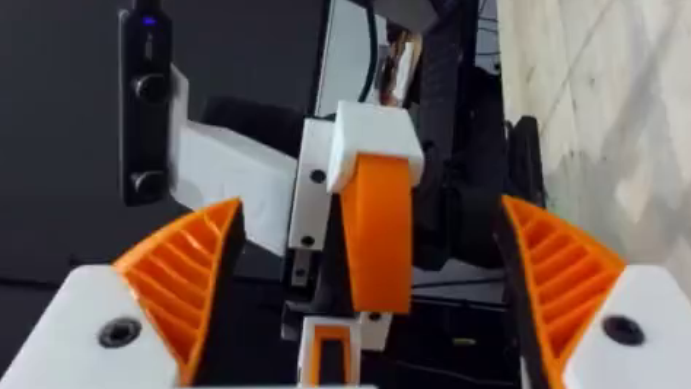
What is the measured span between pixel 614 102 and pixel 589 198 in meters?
0.07

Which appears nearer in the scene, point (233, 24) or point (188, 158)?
point (188, 158)

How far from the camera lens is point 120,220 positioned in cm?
223.9

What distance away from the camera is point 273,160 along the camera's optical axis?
0.32 meters

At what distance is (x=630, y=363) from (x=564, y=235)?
5.5 cm

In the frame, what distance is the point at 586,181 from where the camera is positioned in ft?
1.23

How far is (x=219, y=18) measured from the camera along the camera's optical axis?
256.5 cm

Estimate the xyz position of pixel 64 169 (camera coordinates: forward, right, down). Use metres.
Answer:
(2.294, -1.197, -0.107)

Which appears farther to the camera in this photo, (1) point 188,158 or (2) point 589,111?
(2) point 589,111

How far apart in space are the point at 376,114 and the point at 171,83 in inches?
5.81

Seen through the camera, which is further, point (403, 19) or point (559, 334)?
point (403, 19)

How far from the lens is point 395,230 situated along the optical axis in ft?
0.65

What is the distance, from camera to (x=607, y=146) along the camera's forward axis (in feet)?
1.16

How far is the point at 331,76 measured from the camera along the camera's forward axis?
2.49 meters

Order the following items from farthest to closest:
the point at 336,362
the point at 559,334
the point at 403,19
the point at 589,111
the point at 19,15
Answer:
the point at 19,15 → the point at 403,19 → the point at 589,111 → the point at 336,362 → the point at 559,334

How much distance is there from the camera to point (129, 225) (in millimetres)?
2237

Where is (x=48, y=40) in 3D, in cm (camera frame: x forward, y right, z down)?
(249.4, -138.5, -72.4)

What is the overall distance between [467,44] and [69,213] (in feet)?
6.54

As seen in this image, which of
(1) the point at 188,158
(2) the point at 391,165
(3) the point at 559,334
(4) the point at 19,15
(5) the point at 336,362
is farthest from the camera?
(4) the point at 19,15

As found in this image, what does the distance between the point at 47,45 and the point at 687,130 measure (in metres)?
2.78

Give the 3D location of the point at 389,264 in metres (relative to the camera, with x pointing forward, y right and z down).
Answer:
(0.195, 0.016, 0.026)

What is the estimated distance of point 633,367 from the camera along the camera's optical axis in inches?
4.92

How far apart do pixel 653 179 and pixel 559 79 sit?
0.16 metres
